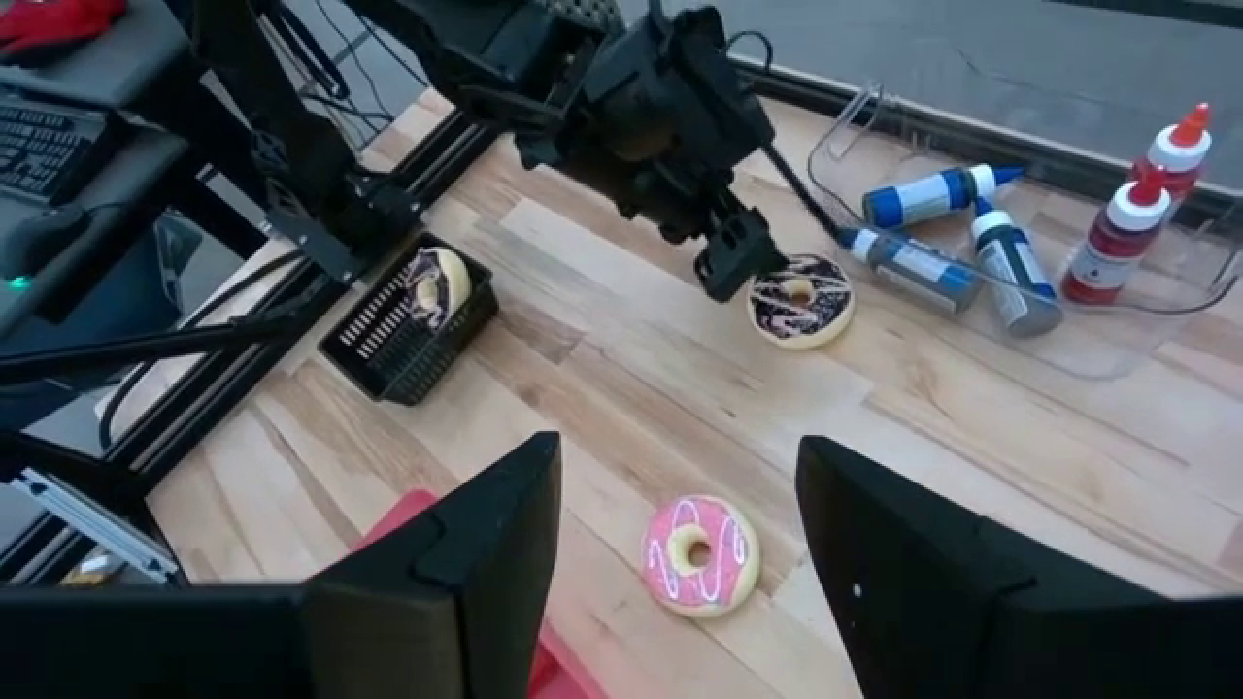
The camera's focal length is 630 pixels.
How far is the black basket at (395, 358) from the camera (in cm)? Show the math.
Real size ≈ 15.9 cm
Edges: (358, 384), (472, 260)
Apparent size = √((472 - 358)² + (384 - 260)²) = 168 px
Distance = focal length · real size / apparent size = 630 · 15.9 / 168 = 59.6 cm
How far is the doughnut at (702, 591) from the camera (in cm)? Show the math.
Real size ≈ 7.9 cm
Edges: (701, 496), (701, 616)
Apparent size = 616 - 496 = 120 px
Distance = focal length · real size / apparent size = 630 · 7.9 / 120 = 41.5 cm
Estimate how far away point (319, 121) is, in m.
0.597
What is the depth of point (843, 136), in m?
0.603
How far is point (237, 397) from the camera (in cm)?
67.8
